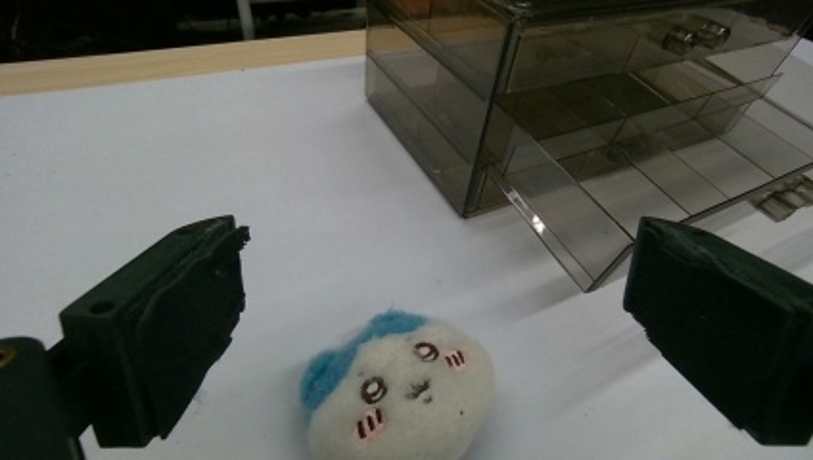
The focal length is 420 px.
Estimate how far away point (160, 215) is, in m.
0.207
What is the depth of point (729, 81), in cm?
25.9
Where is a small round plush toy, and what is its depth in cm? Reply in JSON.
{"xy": [395, 388], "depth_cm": 12.5}
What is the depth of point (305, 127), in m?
0.269
